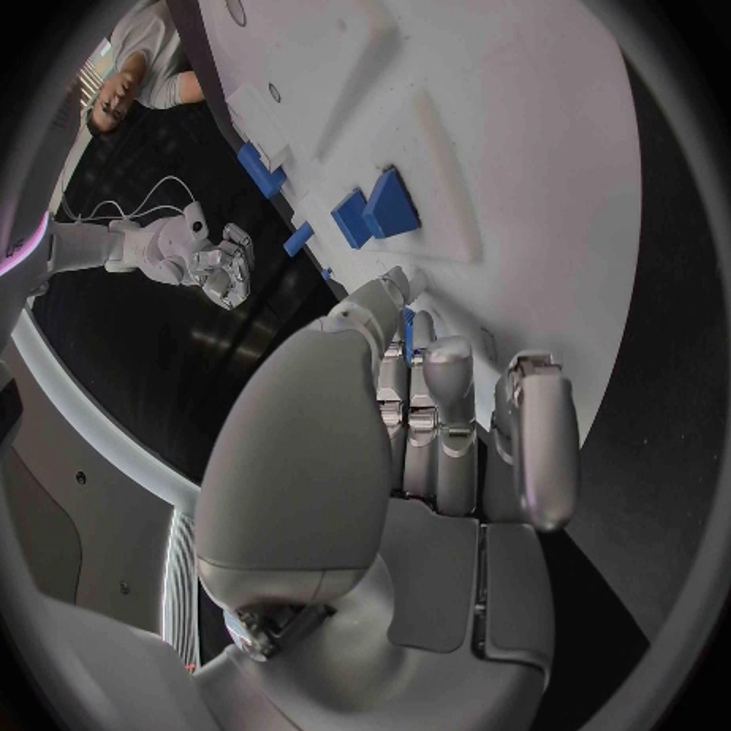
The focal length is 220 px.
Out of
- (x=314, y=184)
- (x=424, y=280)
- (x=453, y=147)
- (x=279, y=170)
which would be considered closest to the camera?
(x=453, y=147)

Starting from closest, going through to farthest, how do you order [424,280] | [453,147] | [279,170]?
[453,147] < [424,280] < [279,170]

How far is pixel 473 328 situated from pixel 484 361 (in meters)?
0.022

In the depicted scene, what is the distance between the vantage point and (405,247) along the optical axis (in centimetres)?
10.2

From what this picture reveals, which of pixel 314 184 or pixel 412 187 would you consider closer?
pixel 412 187

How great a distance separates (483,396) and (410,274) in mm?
93

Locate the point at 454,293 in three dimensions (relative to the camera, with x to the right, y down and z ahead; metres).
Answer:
(0.047, -0.031, 0.105)

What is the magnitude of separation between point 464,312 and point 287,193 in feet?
0.950

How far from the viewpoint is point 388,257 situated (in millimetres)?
147

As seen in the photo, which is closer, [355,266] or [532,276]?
[532,276]

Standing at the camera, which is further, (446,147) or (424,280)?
(424,280)

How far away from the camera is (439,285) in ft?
0.376

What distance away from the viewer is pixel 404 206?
0.074m

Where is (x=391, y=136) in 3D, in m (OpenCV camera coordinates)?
(0.009, -0.063, 0.057)

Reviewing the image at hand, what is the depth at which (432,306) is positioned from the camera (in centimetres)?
13.8

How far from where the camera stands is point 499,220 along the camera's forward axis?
0.055 metres

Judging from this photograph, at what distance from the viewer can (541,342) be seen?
68mm

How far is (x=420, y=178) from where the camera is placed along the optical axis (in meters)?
0.062

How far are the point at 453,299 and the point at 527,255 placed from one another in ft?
0.188

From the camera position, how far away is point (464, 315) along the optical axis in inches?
4.36

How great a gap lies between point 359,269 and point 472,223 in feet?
0.541

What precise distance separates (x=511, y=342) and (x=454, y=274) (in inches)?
1.49

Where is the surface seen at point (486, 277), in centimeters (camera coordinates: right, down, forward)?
(5.0, -2.9, 7.7)
